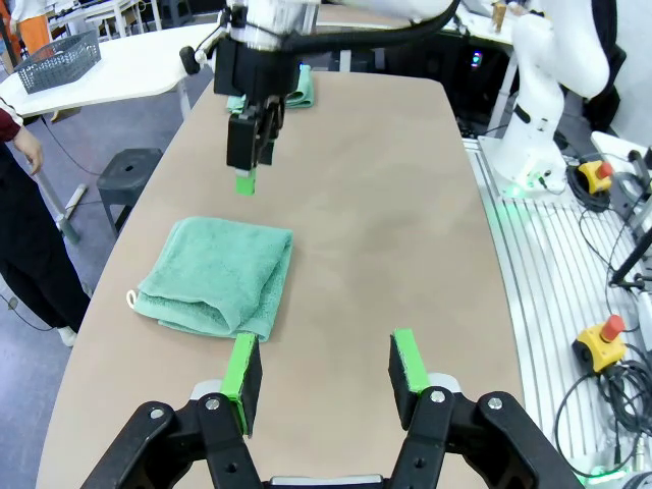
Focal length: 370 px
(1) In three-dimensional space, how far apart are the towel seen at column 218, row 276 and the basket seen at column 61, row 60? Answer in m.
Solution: That's roughly 1.10 m.
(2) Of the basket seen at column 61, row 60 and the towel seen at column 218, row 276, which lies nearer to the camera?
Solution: The towel, I think.
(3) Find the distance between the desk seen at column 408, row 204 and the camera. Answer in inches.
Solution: 23 in or so.
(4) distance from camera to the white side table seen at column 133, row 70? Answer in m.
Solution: That's 0.97 m.
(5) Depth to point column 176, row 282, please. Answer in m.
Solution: The depth is 0.48 m.
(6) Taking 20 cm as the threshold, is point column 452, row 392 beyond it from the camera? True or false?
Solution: False.
